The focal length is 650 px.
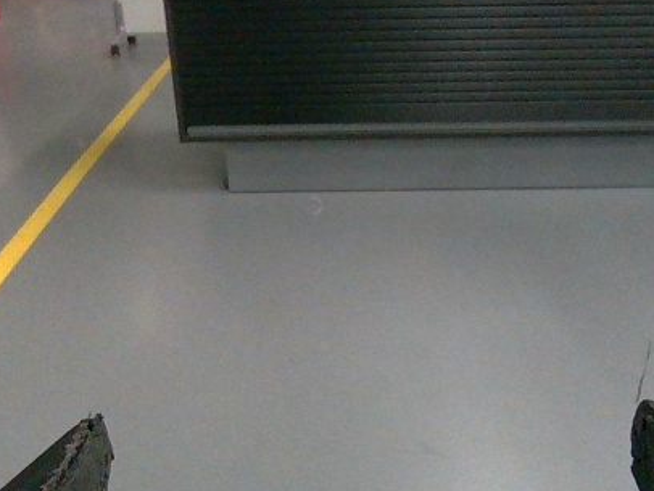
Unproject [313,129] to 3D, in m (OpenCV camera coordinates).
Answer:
(-0.032, -0.261, 1.466)

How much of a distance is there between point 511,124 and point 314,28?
485 mm

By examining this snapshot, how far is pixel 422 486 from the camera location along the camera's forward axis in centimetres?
79.7

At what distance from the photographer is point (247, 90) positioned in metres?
1.427

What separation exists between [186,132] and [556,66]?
82.4cm

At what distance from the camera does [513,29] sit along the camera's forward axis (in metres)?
1.377

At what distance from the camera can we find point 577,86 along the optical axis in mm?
1431

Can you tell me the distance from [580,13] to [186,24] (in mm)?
820

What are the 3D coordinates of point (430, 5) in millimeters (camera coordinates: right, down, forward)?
(212, -493, 1351)

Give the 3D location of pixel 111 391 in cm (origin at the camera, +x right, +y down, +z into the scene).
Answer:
(-32.3, 22.1, 95.0)

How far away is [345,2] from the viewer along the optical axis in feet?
4.417

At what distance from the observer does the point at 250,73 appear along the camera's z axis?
1.411m

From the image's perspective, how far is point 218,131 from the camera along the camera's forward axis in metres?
1.467

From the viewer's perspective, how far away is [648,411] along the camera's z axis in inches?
3.74

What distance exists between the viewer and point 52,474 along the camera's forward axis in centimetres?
8.1
